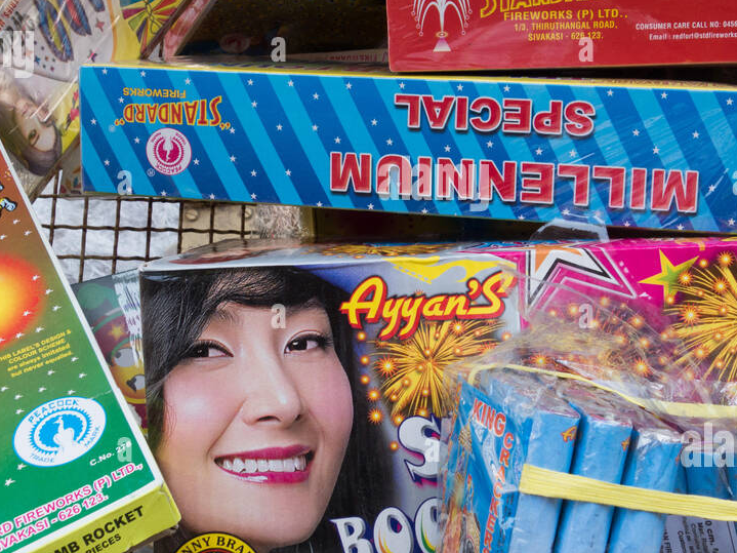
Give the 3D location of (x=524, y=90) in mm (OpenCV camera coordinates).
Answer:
(124, -147, 777)

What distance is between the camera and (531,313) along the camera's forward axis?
758mm

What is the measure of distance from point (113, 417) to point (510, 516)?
1.12 ft

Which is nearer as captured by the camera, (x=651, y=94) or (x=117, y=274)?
(x=651, y=94)

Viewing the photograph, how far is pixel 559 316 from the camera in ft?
2.44

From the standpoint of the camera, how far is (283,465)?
767 mm

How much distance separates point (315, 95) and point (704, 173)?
1.04 feet

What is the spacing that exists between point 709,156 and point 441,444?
31 cm

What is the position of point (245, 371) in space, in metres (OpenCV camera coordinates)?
(-0.10, 0.07, 0.79)

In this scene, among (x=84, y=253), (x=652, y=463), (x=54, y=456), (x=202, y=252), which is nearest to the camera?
(x=652, y=463)

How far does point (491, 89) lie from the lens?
0.78 meters

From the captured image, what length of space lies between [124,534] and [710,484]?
0.41 m

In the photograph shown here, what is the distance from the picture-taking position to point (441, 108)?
79cm

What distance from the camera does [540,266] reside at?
2.55 ft

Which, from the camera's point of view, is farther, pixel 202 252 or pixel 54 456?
pixel 202 252

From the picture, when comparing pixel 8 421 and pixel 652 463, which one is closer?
pixel 652 463

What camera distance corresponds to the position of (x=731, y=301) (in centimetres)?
77

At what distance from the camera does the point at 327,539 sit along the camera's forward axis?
758 mm

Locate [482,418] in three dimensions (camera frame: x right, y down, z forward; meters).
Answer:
(0.07, 0.09, 0.60)

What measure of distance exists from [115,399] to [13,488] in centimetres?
9

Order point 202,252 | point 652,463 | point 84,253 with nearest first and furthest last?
point 652,463, point 202,252, point 84,253

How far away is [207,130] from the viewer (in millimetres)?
811

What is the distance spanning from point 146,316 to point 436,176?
10.0 inches
